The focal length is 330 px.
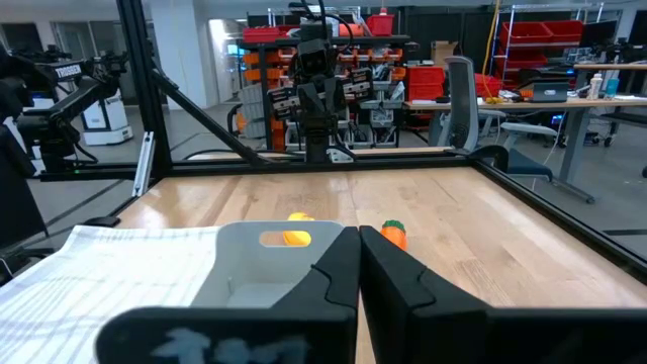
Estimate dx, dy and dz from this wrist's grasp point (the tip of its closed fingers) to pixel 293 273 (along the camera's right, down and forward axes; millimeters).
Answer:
(-46, 81, 265)

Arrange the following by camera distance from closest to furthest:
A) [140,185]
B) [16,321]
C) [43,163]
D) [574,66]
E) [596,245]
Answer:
[16,321] < [596,245] < [140,185] < [43,163] < [574,66]

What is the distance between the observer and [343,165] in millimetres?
749

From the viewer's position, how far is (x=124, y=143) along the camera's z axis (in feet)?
11.701

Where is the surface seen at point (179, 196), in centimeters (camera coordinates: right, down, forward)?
(-28.0, 2.1, 63.1)

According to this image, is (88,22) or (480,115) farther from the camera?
(88,22)

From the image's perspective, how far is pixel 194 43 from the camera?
465.9 cm

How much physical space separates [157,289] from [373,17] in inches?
85.13

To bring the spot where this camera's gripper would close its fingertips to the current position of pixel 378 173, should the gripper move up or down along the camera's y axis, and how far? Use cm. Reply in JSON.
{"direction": "up", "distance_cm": 4.6}

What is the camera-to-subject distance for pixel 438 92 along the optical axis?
7.827 feet

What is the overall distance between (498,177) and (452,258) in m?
0.317

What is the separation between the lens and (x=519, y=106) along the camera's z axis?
2172 millimetres

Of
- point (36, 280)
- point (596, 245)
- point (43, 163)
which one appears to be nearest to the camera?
point (36, 280)

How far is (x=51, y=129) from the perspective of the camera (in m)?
0.677

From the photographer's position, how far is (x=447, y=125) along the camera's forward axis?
6.795 feet

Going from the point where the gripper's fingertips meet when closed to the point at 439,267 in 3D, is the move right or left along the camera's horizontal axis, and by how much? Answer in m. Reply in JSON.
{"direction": "right", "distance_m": 0.129}

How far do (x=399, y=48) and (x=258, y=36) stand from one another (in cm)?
101.6

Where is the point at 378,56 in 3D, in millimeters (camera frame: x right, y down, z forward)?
(340, -826, 2091)

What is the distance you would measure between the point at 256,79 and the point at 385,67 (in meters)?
1.041

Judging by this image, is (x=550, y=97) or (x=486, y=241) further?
(x=550, y=97)

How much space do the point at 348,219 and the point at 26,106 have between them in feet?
2.188

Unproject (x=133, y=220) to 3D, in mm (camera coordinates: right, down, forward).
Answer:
(-314, 58, 538)

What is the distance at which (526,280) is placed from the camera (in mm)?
374

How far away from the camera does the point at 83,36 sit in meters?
4.070

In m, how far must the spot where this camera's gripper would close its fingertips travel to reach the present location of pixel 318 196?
0.505

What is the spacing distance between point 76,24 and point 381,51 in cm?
410.8

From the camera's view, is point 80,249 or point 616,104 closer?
point 80,249
